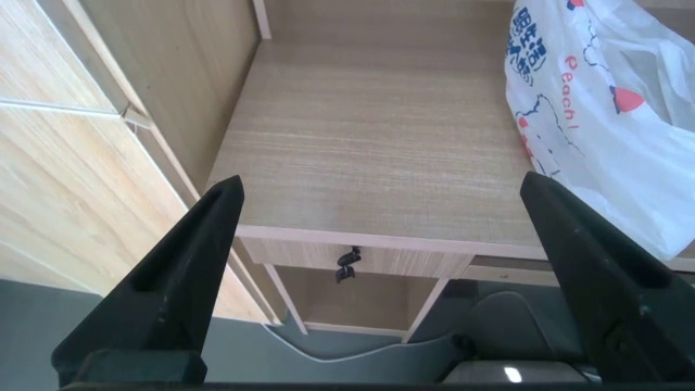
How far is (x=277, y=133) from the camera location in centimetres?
42.2

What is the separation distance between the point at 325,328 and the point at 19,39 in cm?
80.2

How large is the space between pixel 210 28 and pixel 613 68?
1.580ft

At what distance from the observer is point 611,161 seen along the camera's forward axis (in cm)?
30.7

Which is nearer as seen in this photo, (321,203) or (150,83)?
(150,83)

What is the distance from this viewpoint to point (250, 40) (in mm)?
496

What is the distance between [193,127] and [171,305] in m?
0.348

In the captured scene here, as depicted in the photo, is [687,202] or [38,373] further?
[38,373]

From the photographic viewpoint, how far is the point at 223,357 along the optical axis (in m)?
0.920

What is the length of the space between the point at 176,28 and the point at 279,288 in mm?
420

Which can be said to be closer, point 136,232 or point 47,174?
point 47,174

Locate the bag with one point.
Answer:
(608, 120)

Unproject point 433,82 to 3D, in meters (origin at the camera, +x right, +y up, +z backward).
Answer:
(0.121, 0.160, -0.470)

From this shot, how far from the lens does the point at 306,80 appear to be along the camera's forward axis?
0.471 m

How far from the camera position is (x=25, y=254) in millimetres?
682

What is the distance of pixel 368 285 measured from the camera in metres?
0.893

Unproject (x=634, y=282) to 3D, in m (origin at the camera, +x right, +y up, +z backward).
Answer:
(0.067, -0.018, -0.081)

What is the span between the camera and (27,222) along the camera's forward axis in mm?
526
